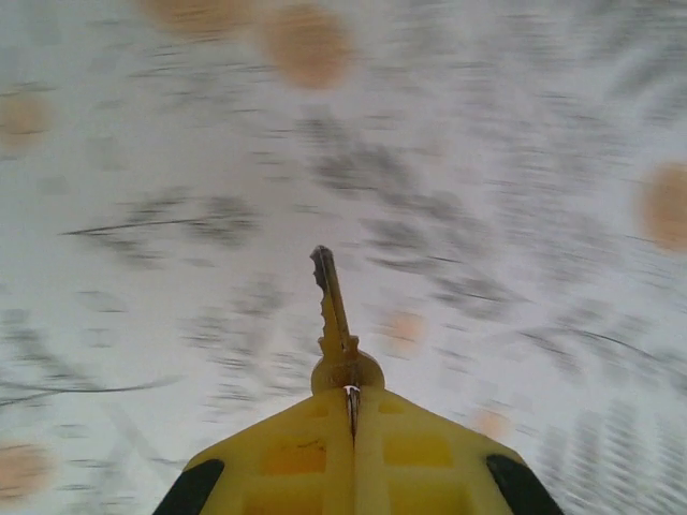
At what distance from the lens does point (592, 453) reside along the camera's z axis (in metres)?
0.19

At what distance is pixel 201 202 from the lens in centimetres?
13.5

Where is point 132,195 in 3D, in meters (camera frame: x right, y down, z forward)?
(-0.067, -0.019, 0.129)

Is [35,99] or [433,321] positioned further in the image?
[433,321]

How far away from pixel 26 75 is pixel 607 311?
0.757ft

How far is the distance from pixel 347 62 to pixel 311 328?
0.307ft

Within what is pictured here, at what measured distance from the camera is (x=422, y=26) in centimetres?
15.1

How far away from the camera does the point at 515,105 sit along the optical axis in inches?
6.44

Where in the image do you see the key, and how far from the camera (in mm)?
[331,311], 150 mm

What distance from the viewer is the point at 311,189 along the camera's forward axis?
14.4cm

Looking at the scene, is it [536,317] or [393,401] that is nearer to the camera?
[393,401]

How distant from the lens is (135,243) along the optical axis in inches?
5.14

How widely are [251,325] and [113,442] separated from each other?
0.187 feet

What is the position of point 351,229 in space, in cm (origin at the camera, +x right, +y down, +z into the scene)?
(0.2, -1.0, 14.9)

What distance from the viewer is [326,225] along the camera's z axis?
147 millimetres

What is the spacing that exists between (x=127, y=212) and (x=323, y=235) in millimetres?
63

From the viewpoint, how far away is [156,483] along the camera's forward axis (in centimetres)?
13.8

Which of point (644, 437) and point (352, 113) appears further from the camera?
point (644, 437)
